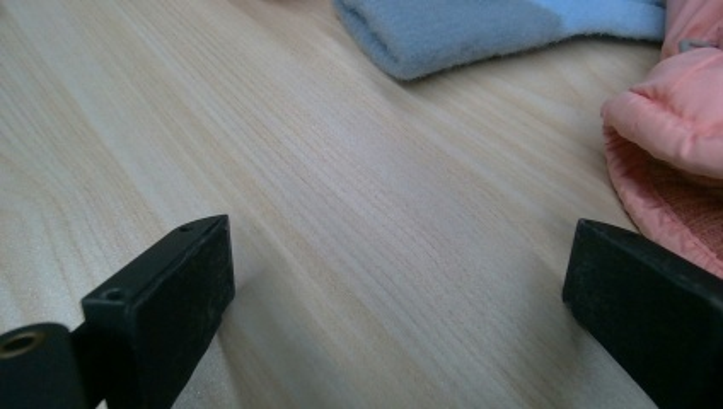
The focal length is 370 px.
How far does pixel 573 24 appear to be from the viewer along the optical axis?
0.446ft

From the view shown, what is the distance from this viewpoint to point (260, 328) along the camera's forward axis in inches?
3.73

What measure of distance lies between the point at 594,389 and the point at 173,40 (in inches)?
7.08

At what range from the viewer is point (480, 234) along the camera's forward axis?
10.7 cm

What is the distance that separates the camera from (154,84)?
135 millimetres

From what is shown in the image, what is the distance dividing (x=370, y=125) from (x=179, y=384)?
3.60 inches

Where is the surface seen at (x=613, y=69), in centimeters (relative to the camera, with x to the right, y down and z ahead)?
(9.5, -5.1, 13.9)

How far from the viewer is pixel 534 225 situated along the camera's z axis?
10.8 cm

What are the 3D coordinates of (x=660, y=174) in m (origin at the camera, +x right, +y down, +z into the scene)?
(0.089, -0.009, 0.110)

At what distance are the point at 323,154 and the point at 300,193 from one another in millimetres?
16

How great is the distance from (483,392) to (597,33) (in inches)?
5.36

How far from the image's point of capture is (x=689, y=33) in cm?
11.3

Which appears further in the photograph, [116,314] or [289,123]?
[289,123]

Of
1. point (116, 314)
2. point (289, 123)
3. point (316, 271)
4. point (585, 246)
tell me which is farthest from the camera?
point (289, 123)

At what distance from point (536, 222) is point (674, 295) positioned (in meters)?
0.051

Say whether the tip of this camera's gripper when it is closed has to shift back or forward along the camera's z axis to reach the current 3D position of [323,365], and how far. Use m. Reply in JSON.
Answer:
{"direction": "back", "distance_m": 0.022}

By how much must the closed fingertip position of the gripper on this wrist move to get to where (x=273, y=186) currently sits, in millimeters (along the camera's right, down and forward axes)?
(-36, -12, 2)

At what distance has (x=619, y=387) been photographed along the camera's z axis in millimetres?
88

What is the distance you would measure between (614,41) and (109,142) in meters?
0.191

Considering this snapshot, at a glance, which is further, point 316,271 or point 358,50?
point 358,50

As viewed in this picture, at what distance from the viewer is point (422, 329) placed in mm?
94

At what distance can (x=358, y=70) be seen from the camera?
0.138m

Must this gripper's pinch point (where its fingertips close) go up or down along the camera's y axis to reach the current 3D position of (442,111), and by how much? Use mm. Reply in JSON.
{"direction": "up", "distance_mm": 39}

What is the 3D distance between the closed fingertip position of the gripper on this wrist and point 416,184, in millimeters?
15

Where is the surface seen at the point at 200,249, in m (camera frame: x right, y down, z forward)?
(-0.030, 0.009, 0.070)

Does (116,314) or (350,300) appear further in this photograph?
(350,300)

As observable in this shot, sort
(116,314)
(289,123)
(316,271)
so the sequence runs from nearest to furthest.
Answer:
(116,314) < (316,271) < (289,123)
